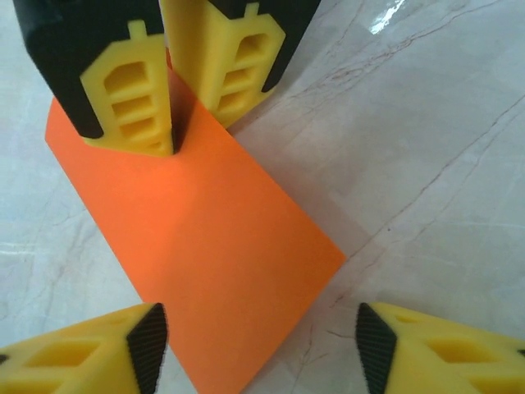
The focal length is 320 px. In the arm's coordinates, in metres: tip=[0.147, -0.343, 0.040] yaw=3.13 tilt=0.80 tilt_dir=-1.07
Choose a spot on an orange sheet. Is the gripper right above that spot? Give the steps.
Orange sheet: pixel (205, 270)
Going straight down, the gripper lands at: (283, 312)
Error right in the picture ≈ -0.034 m
Error up in the picture ≈ 0.015 m
Picture right, in the arm's axes = (cos(yaw), sin(yaw)) = (cos(3.13), sin(3.13)) = (-1.000, 0.012)
Picture up, in the arm's axes = (-sin(yaw), cos(yaw)) = (-0.012, -1.000)
Move = error right × picture right + error up × picture up = -0.034 × (-1.000, 0.012) + 0.015 × (-0.012, -1.000) = (0.034, -0.015) m
Goal = tip + move = (0.147, -0.343) + (0.034, -0.015) = (0.181, -0.358) m
Length of the move = √(0.034² + (-0.015)²) = 0.037 m
Lined up (within 0.02 m)? 0.037 ≥ 0.02, so no
